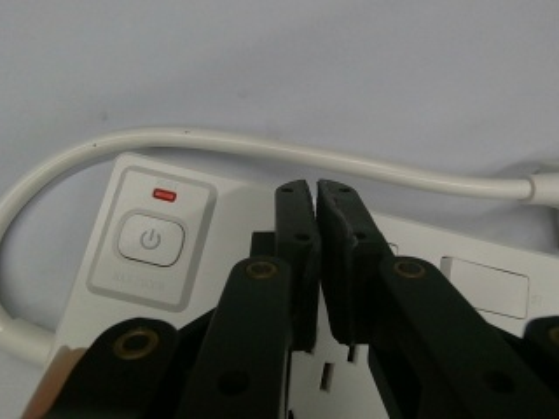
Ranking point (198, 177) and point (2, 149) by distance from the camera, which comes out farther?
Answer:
My answer is point (2, 149).
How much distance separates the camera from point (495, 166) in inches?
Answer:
Depth: 5.9 inches.
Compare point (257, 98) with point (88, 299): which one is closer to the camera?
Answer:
Closer: point (88, 299)
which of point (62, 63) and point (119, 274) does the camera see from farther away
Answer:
Point (62, 63) is deeper.
